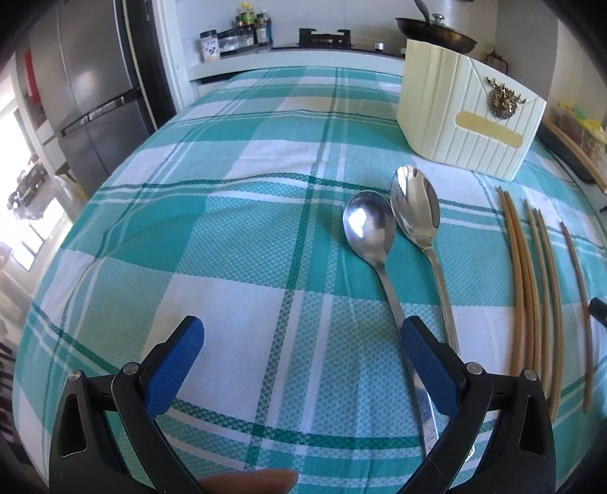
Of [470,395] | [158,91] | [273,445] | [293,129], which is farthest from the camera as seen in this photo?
[158,91]

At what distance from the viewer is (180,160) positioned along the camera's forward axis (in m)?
0.221

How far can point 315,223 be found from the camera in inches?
6.21

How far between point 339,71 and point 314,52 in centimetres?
9.2

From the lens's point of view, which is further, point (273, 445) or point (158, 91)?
point (158, 91)

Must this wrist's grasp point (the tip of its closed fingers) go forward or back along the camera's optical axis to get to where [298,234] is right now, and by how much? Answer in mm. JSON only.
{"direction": "forward", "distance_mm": 22}

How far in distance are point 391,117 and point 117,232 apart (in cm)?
35.4

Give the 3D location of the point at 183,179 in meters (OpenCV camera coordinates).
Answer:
(-0.114, -0.069, 0.198)

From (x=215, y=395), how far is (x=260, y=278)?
0.071 metres

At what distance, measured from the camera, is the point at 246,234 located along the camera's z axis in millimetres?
154

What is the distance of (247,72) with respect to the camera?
49.1 centimetres

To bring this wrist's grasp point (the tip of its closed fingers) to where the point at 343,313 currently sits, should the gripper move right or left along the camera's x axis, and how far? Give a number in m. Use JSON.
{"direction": "right", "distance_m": 0.022}

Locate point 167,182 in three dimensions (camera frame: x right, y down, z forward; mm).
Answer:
(-132, -68, 198)

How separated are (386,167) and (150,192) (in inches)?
8.93

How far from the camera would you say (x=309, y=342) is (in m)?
0.112

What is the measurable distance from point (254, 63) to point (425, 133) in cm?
55.3

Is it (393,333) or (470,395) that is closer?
(470,395)

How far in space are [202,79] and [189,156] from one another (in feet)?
1.811

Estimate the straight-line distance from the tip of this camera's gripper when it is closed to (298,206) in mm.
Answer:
77

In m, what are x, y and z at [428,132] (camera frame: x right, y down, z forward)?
(0.127, -0.118, 0.187)

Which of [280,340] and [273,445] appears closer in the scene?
[273,445]

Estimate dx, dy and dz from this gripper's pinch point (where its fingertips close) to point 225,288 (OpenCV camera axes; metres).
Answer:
(-0.044, -0.013, 0.000)

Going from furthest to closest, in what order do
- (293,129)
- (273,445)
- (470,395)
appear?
(293,129) → (273,445) → (470,395)

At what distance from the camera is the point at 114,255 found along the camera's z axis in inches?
5.81

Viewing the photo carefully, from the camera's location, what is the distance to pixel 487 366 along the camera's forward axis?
3.62 inches

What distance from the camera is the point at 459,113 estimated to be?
155 mm

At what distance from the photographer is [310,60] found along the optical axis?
46.2 cm
